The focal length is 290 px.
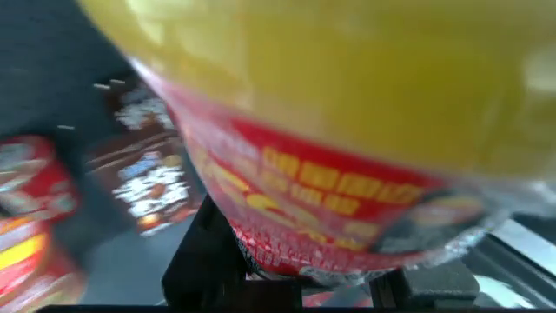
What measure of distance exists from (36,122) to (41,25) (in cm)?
12.7

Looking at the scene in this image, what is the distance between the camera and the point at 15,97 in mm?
336

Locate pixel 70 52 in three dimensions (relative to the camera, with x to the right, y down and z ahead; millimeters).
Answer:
(-247, -127, 337)

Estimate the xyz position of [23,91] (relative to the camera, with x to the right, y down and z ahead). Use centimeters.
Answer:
(-30.3, -8.0, 33.7)

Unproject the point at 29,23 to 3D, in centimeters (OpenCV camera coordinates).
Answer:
(-26.3, -14.3, 30.0)

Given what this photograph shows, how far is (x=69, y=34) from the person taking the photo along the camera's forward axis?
0.324m

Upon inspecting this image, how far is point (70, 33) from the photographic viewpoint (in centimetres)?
32.5

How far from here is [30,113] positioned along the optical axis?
1.165 feet

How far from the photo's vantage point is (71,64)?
0.346 m

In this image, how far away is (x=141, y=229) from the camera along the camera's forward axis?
38.4 cm

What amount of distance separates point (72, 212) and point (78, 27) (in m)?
0.239

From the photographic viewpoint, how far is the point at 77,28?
1.067ft

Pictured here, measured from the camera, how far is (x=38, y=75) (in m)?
0.333

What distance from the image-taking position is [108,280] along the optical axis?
347 millimetres

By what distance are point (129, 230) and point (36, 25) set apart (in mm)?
259

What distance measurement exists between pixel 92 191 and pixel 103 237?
76 millimetres
